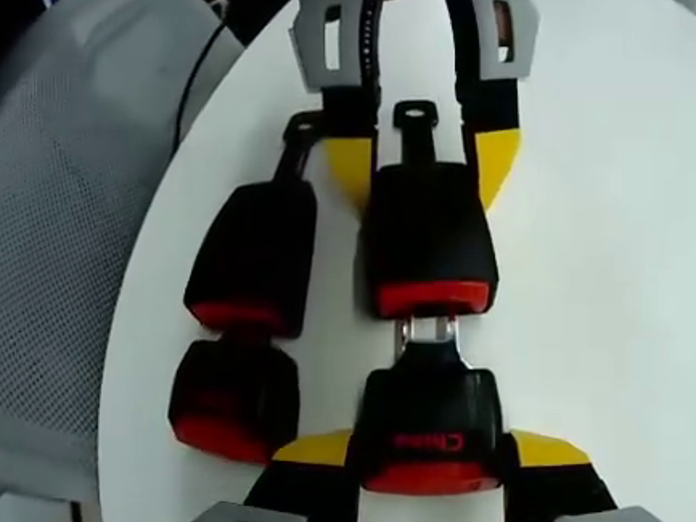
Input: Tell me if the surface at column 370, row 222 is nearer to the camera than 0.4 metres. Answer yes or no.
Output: Yes.
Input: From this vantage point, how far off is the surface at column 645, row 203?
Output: Approximately 0.154 metres.
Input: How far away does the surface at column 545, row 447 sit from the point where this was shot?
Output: Approximately 0.077 metres.
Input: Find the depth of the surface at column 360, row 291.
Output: Approximately 0.161 metres.
